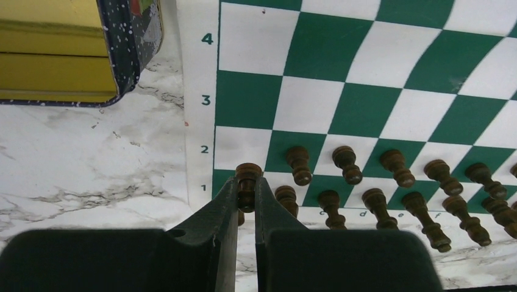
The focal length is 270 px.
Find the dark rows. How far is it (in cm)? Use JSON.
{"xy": [394, 162], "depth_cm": 18.3}
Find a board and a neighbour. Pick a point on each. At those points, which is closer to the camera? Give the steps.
Board: at (366, 79), depth ≈ 15.3 cm
Neighbour: at (285, 198), depth ≈ 20.2 cm
Comparison: 15.3 < 20.2
Closer to the camera: board
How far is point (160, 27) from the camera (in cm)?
12.7
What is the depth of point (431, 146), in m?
0.19
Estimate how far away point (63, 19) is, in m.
0.12
